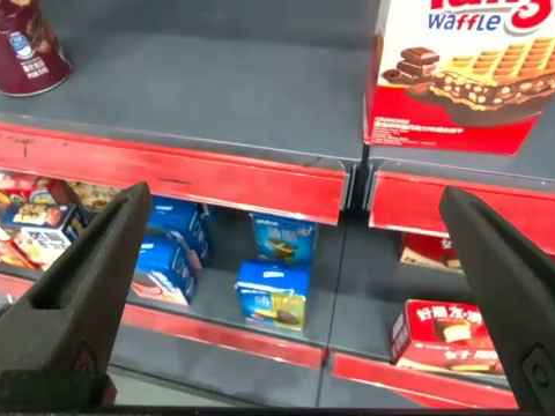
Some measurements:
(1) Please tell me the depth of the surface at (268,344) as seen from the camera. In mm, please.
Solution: 613
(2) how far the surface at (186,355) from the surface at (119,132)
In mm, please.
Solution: 783
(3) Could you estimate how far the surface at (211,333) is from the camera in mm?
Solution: 636
